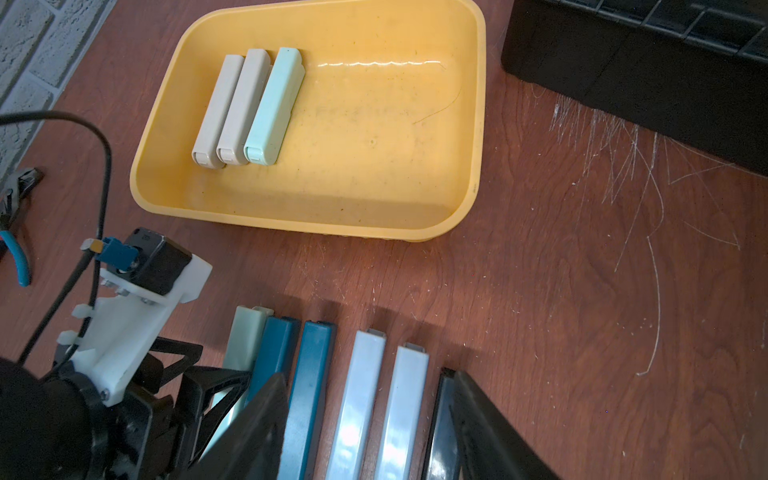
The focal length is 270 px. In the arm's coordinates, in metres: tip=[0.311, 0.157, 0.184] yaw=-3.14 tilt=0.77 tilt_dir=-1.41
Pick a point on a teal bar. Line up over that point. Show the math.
Teal bar: at (316, 352)
Going straight down, the gripper lands at: (400, 353)
Error right in the picture ≈ -0.076 m
Error up in the picture ≈ -0.002 m
Picture right, in the arm's axes = (cos(yaw), sin(yaw)) = (cos(-3.14), sin(-3.14)) = (-1.000, -0.002)
Picture up, in the arm's axes = (-sin(yaw), cos(yaw)) = (0.002, -1.000)
Move = error right × picture right + error up × picture up = -0.076 × (-1.000, -0.002) + (-0.002) × (0.002, -1.000) = (0.076, 0.002) m
Goal = tip + move = (0.311, 0.157) + (0.076, 0.002) = (0.387, 0.159) m
Distance to move = √(0.076² + 0.002²) = 0.076 m
Lined up before the move (within 0.02 m)? 0.076 ≥ 0.02, so no
